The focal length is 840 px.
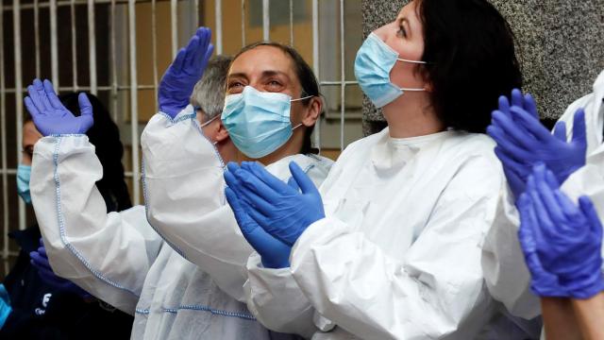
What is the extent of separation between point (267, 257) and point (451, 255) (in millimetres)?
537

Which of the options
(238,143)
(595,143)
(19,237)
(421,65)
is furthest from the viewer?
(19,237)

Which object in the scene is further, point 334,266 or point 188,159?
point 188,159

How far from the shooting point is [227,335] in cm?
285

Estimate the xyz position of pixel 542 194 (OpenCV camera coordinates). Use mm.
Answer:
(475, 48, 1655)

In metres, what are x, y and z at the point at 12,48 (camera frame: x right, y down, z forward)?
(-1.73, -0.72, 4.99)

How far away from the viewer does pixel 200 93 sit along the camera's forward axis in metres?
3.38

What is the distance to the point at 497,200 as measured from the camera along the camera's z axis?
204cm

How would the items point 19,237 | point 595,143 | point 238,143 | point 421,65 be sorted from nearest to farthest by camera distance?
1. point 595,143
2. point 421,65
3. point 238,143
4. point 19,237

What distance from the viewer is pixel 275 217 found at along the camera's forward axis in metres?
2.20

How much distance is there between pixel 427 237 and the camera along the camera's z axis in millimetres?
2164

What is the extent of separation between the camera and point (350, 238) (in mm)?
2127

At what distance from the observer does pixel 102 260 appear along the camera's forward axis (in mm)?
3051

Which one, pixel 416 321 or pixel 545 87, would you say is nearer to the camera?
pixel 416 321

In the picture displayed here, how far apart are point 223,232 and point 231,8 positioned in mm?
1837

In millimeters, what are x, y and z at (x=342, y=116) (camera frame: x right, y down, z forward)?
(176, -234, 3664)

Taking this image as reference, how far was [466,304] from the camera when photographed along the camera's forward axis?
2051 millimetres

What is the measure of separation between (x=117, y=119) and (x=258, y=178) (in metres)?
2.62

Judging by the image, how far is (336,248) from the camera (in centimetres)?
210

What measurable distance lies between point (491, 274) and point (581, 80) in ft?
3.48

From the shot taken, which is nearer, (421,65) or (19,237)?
(421,65)

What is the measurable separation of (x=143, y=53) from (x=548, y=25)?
2.63 metres

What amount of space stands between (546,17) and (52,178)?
1.82 meters
